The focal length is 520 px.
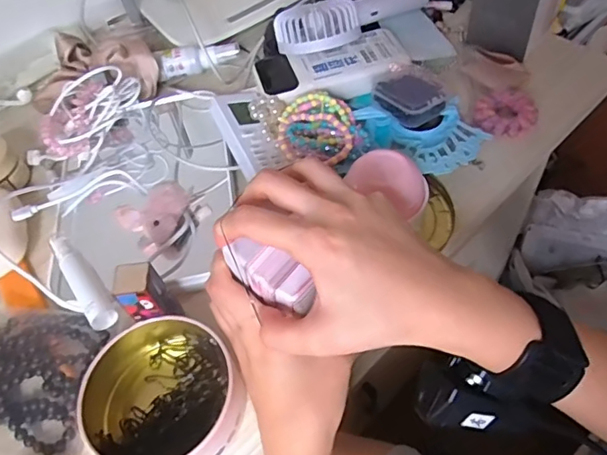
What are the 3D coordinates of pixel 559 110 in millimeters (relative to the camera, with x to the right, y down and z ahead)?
(234, -107, 471)

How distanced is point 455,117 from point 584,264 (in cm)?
55.3

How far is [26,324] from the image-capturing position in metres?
0.38

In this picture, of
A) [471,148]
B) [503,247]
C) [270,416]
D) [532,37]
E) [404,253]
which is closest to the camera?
[404,253]

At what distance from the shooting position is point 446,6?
21.98 inches

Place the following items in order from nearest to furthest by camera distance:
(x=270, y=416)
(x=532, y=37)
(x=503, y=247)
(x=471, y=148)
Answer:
(x=270, y=416)
(x=471, y=148)
(x=532, y=37)
(x=503, y=247)

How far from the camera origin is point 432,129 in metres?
0.46

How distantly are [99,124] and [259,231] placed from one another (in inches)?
10.14

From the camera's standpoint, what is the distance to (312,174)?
0.31m

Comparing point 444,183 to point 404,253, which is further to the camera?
point 444,183

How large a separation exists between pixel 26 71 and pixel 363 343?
0.52m

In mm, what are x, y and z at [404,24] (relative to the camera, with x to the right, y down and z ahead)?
(108, -215, 546)

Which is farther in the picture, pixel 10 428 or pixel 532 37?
pixel 532 37

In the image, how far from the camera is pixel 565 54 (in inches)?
18.93

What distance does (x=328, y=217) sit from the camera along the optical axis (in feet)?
0.91

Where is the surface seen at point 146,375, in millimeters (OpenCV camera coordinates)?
(-110, 104, 362)

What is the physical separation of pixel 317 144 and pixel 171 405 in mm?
226

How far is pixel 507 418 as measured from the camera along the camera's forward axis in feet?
1.00

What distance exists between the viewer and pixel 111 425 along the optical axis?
34.3 centimetres

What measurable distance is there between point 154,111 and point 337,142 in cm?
21.0

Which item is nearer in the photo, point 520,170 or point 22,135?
point 520,170

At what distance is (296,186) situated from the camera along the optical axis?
0.29m

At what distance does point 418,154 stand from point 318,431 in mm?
247
